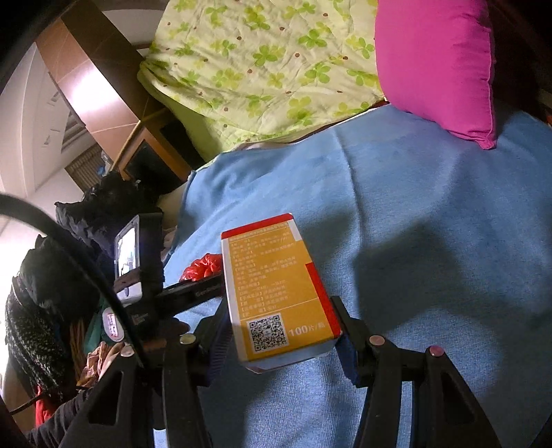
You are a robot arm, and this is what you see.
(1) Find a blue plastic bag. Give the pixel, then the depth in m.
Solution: No blue plastic bag in view.
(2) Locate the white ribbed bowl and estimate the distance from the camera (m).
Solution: Not in this picture.
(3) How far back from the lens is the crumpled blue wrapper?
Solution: No crumpled blue wrapper in view.
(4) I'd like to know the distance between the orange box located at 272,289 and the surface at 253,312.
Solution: ~0.015 meters.
